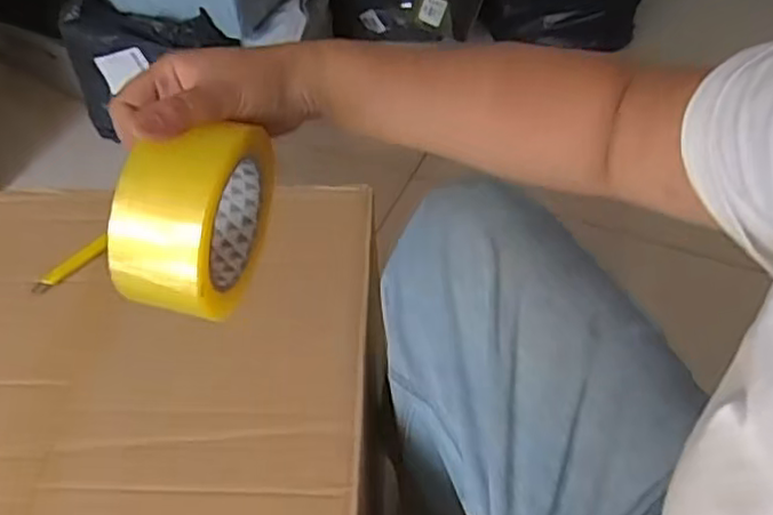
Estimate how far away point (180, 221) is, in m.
0.387
